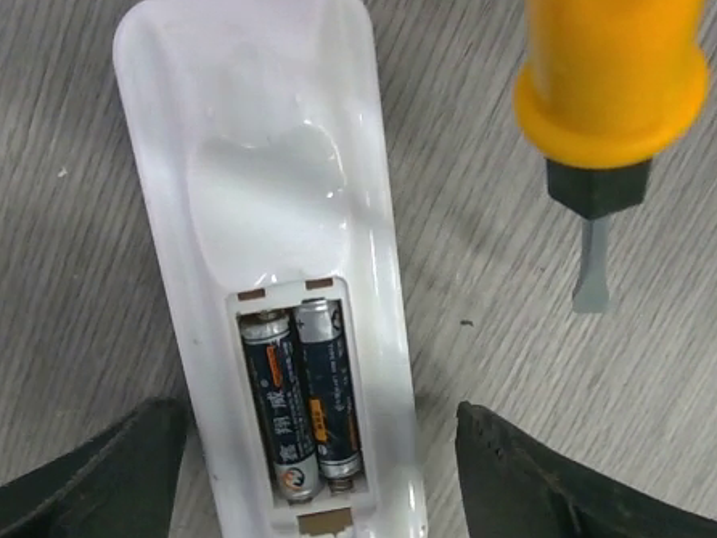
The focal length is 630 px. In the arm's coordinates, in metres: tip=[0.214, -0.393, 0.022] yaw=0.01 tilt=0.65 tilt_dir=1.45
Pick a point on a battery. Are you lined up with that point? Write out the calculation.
Battery: pixel (269, 347)
Spot straight below the gripper: (318, 413)
Gap right in the image ≈ -0.012 m
Gap up in the image ≈ 0.019 m
Image right, in the arm's axes = (cos(yaw), sin(yaw)) = (cos(0.01), sin(0.01)) = (1.000, 0.010)
Image up, in the arm's axes = (-sin(yaw), cos(yaw)) = (-0.010, 1.000)
Move = gap right · image right + gap up · image up = -0.012 · (1.000, 0.010) + 0.019 · (-0.010, 1.000) = (-0.012, 0.019) m
New position = tip + move = (0.214, -0.393) + (-0.012, 0.019) = (0.202, -0.374) m
Length of the move = √((-0.012)² + 0.019²) = 0.022 m
Lined up (within 0.02 m)? 0.022 ≥ 0.02, so no
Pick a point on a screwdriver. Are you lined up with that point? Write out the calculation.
Screwdriver: pixel (611, 82)
Spot straight below the gripper: (318, 413)
Gap right in the image ≈ 0.019 m
Gap up in the image ≈ 0.061 m
Image right, in the arm's axes = (cos(yaw), sin(yaw)) = (cos(0.01), sin(0.01)) = (1.000, 0.010)
Image up, in the arm's axes = (-sin(yaw), cos(yaw)) = (-0.010, 1.000)
Move = gap right · image right + gap up · image up = 0.019 · (1.000, 0.010) + 0.061 · (-0.010, 1.000) = (0.018, 0.061) m
New position = tip + move = (0.214, -0.393) + (0.018, 0.061) = (0.232, -0.332) m
Length of the move = √(0.018² + 0.061²) = 0.064 m
Lined up (within 0.02 m)? 0.064 ≥ 0.02, so no
